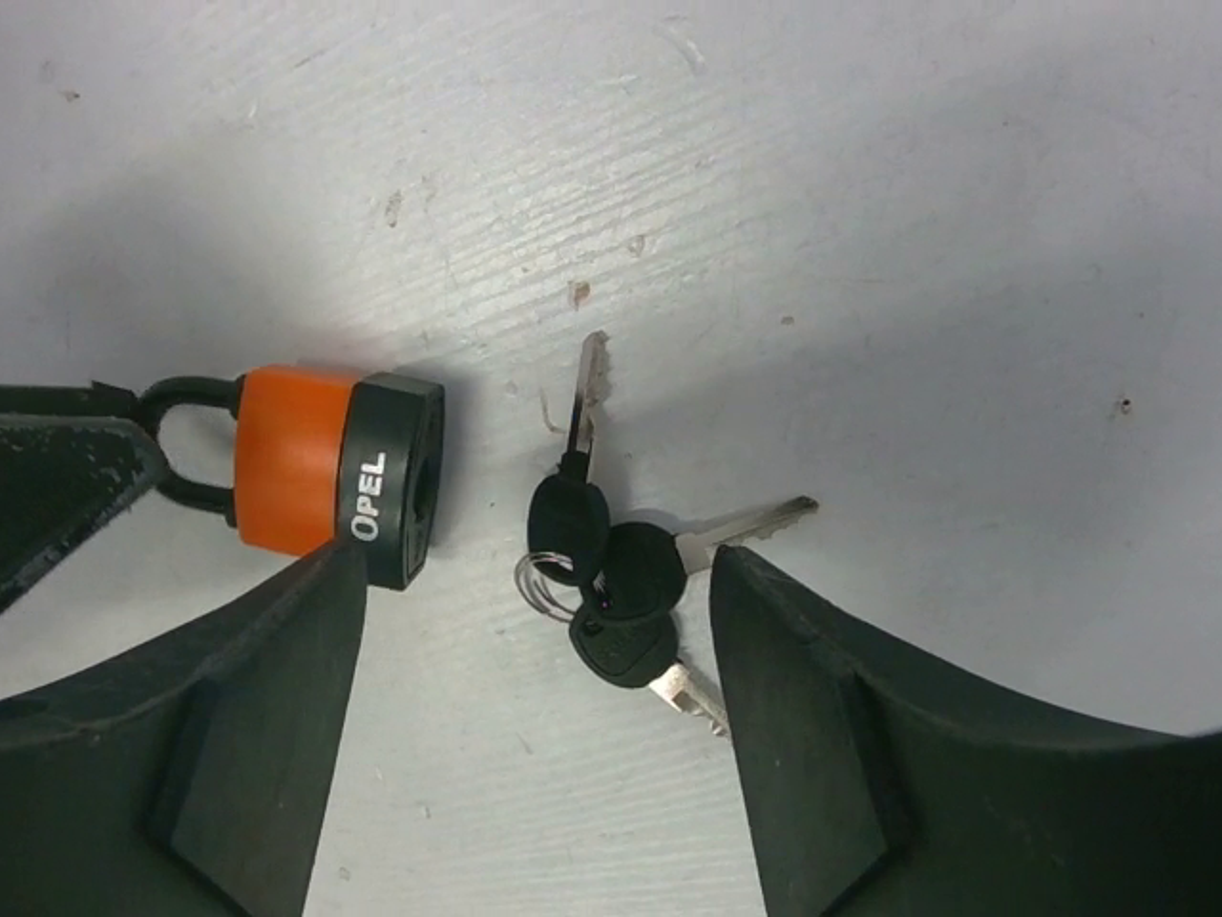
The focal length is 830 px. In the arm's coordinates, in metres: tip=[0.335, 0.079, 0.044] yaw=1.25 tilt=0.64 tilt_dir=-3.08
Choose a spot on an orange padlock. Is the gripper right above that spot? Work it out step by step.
Orange padlock: at (340, 434)
Going straight down, the gripper lands at: (577, 500)
Offset right in the picture ≈ -0.049 m
Offset up in the picture ≈ 0.014 m
Picture right, in the arm's axes = (cos(yaw), sin(yaw)) = (cos(1.25), sin(1.25)) = (0.315, 0.949)
Picture up, in the arm's axes = (-sin(yaw), cos(yaw)) = (-0.949, 0.315)
Move = offset right × picture right + offset up × picture up = -0.049 × (0.315, 0.949) + 0.014 × (-0.949, 0.315) = (-0.029, -0.042) m
New position = tip + move = (0.335, 0.079) + (-0.029, -0.042) = (0.306, 0.037) m
Length of the move = √((-0.029)² + (-0.042)²) = 0.051 m
Lined up (within 0.02 m)? 0.051 ≥ 0.02, so no
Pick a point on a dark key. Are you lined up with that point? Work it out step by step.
Dark key: at (627, 654)
Going straight down, the gripper lands at: (577, 500)
Offset right in the picture ≈ 0.011 m
Offset up in the picture ≈ -0.036 m
Picture right, in the arm's axes = (cos(yaw), sin(yaw)) = (cos(1.25), sin(1.25)) = (0.315, 0.949)
Picture up, in the arm's axes = (-sin(yaw), cos(yaw)) = (-0.949, 0.315)
Move = offset right × picture right + offset up × picture up = 0.011 × (0.315, 0.949) + (-0.036) × (-0.949, 0.315) = (0.038, -0.001) m
New position = tip + move = (0.335, 0.079) + (0.038, -0.001) = (0.373, 0.078) m
Length of the move = √(0.038² + (-0.001)²) = 0.038 m
Lined up (within 0.02 m)? 0.038 ≥ 0.02, so no
